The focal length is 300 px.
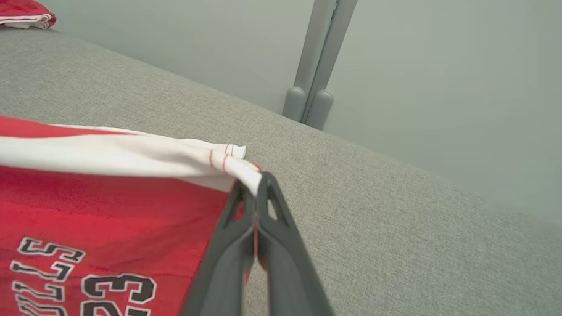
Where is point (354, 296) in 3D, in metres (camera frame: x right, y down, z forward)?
(0.050, 0.095, 0.213)

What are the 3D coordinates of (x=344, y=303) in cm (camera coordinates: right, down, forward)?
(4.2, 9.8, 20.8)

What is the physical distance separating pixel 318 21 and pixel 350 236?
0.434 metres

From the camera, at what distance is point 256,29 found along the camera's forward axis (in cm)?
59.3

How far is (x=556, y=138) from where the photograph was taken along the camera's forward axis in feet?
1.861

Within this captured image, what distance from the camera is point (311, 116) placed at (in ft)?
2.257

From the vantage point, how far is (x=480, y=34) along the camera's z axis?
50.4 centimetres

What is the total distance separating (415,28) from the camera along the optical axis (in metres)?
0.525

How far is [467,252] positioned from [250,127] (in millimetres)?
228

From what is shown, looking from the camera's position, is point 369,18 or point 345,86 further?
point 345,86

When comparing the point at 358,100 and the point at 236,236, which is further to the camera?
the point at 358,100

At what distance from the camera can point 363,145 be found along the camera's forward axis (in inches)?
27.77

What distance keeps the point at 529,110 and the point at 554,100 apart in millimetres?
36

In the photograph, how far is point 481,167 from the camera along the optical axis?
65.0 cm

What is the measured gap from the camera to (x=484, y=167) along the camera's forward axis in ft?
2.123

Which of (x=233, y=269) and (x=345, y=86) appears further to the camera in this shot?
(x=345, y=86)

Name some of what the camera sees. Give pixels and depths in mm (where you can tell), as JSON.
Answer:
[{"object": "garment", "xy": [5, 208]}, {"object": "grey post", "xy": [326, 29], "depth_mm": 560}]

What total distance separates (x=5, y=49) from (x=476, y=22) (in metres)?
0.676
